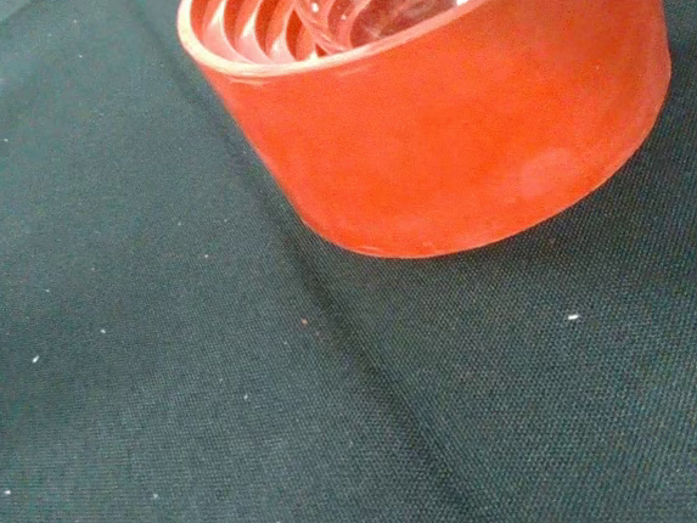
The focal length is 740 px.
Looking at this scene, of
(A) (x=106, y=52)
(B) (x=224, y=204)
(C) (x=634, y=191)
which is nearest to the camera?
(C) (x=634, y=191)

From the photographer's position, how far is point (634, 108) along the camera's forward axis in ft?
0.47

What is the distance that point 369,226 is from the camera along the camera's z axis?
15.2cm

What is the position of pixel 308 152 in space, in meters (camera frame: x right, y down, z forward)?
(-0.008, -0.020, 0.140)

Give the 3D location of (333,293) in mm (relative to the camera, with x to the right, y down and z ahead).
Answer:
(-3, 7, 158)

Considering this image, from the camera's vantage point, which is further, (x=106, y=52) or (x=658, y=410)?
(x=106, y=52)

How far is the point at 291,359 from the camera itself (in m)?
0.15

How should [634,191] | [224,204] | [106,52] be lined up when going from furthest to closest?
[106,52] → [224,204] → [634,191]

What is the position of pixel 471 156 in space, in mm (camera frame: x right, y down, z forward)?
(22, -19, 133)

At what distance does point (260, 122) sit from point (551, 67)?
0.05 meters

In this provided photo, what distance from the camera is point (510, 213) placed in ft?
0.47

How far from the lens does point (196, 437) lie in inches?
5.82

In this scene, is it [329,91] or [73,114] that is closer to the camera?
[329,91]

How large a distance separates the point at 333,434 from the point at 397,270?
0.125 feet

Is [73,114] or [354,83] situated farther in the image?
[73,114]

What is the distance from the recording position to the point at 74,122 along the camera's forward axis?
0.26 m

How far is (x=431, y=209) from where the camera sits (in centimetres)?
14.2

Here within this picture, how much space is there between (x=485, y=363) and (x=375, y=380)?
0.83 inches

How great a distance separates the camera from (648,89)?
5.73 inches

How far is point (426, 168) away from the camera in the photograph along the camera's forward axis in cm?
13.5

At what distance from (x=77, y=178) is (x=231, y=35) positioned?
0.330 ft

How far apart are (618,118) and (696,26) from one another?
0.144ft

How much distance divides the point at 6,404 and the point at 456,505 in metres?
0.12
